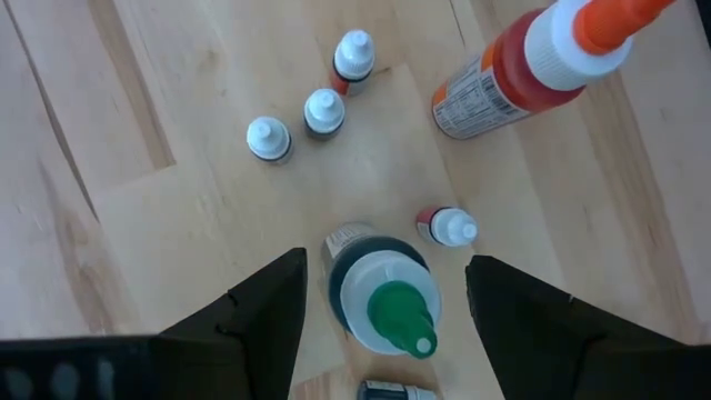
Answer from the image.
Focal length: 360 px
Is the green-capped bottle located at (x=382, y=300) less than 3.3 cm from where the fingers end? Yep
